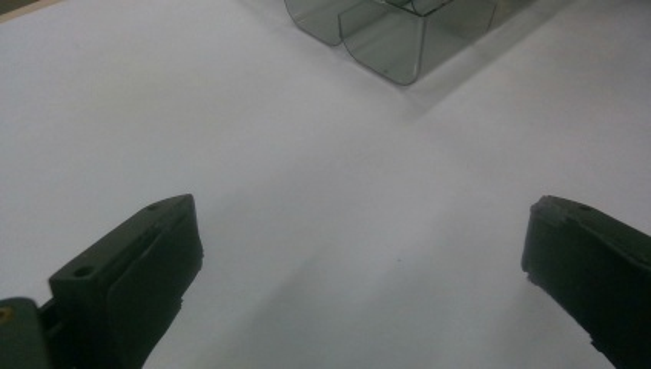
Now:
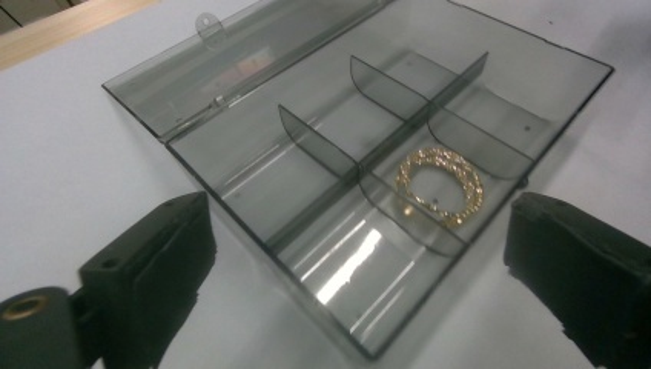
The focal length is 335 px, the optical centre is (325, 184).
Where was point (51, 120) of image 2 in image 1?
out of view
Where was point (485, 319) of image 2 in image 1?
[509, 73]
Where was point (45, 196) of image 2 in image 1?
[177, 28]
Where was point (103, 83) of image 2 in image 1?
out of view
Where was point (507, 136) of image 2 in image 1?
out of view
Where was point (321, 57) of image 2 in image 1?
out of view
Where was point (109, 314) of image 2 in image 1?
on the gripper
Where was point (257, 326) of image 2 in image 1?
[333, 80]
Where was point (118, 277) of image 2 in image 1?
on the gripper
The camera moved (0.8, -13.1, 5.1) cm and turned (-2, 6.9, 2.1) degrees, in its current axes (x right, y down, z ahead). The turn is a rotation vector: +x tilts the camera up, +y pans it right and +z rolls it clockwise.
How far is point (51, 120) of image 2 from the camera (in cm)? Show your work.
Match in image 1: out of view, so can't triangulate
Depth by eye ≈ 21.7 cm
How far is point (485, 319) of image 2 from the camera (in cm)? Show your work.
Match in image 1: (509, 73)
Lens distortion: small
Corrected for the turn = (509, 73) rotated by (2, -6.9, -2.1) degrees = (457, 61)
Shift in y = 61 − 319 = -258 px
Pixels from centre = 61 − 184 = -123 px
Depth = (focal length × move down − pixels from centre × move ahead) / shift = (335 × (-13.1) − (-123) × 5.1) / (-258) = (-4388.5 − (-627.3)) / (-258) = -3761.2 / (-258) = 14.6 cm
